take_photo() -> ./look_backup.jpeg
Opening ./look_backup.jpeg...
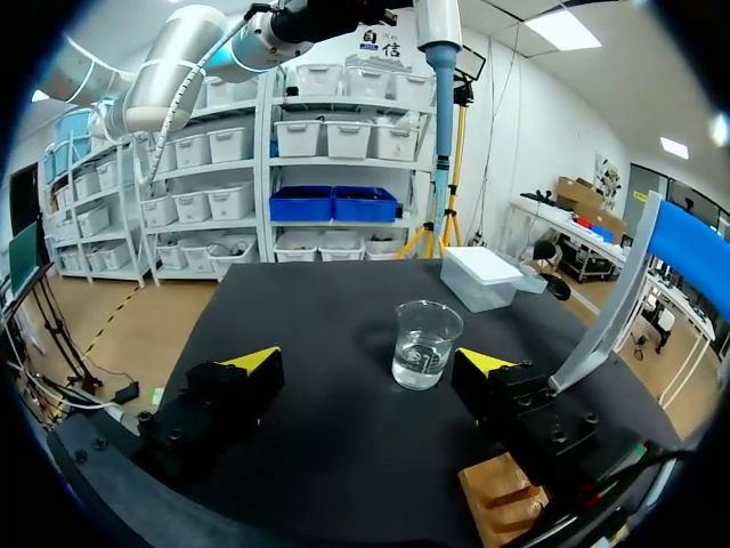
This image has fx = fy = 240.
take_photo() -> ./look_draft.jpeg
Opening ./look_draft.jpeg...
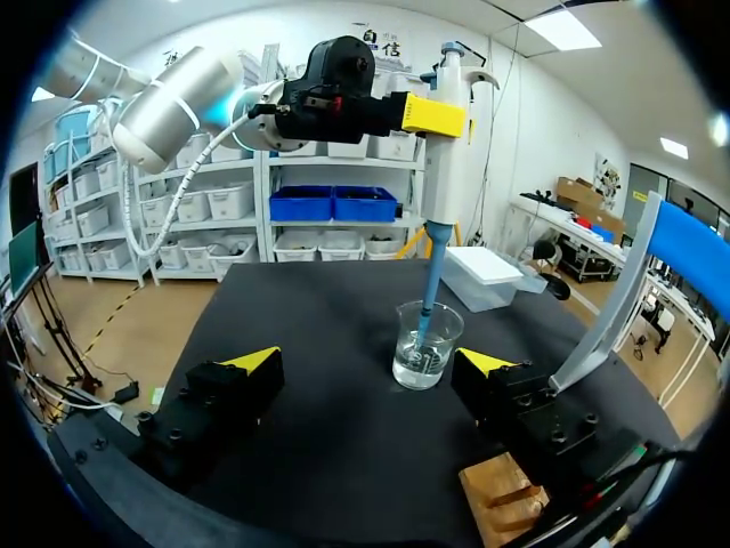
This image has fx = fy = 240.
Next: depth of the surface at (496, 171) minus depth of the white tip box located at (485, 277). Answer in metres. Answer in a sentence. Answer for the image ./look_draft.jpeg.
The depth of the surface at (496, 171) exceeds that of the white tip box located at (485, 277) by 1.82 m.
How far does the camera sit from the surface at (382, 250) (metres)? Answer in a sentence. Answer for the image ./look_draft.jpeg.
The surface at (382, 250) has a depth from the camera of 1.96 m.
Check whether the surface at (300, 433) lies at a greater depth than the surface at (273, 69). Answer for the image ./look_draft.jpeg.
no
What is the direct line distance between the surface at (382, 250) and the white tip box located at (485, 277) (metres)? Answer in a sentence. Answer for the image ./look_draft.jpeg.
The surface at (382, 250) and the white tip box located at (485, 277) are 1.62 m apart.
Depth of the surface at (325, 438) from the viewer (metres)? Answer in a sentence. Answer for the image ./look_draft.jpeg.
The distance from the camera to the surface at (325, 438) is 0.18 m.
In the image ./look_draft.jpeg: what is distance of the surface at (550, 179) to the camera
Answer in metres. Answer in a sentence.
The depth of the surface at (550, 179) is 2.30 m.
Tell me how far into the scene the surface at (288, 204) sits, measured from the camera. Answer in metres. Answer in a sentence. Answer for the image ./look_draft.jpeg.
From where the picture was taken, the surface at (288, 204) is about 1.45 m away.
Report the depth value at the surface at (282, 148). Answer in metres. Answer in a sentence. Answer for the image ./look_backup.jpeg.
Relative to the camera, the surface at (282, 148) sits at a depth of 1.31 m.
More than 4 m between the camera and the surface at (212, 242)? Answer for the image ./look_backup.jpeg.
no
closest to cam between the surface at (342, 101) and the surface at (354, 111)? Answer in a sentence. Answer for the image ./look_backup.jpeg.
Between the surface at (342, 101) and the surface at (354, 111), the one that comes first in depth is the surface at (342, 101).
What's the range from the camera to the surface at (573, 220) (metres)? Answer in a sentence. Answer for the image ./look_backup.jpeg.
The surface at (573, 220) sits 1.47 m from the camera.
